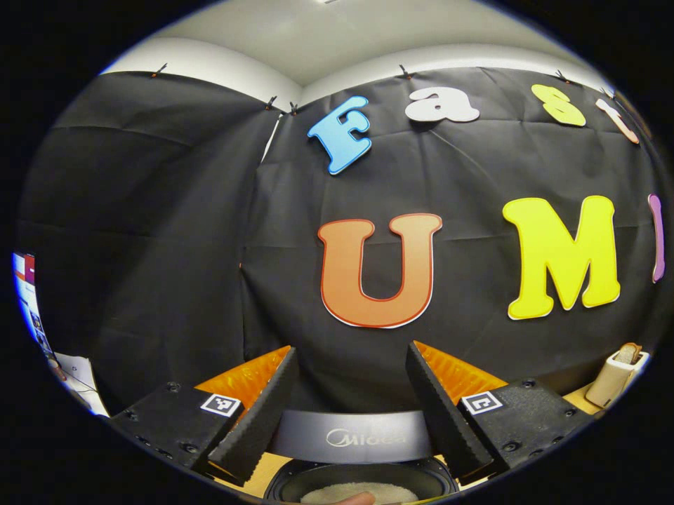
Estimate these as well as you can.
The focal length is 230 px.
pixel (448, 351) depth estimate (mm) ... 376
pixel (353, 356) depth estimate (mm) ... 461
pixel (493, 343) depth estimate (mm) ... 333
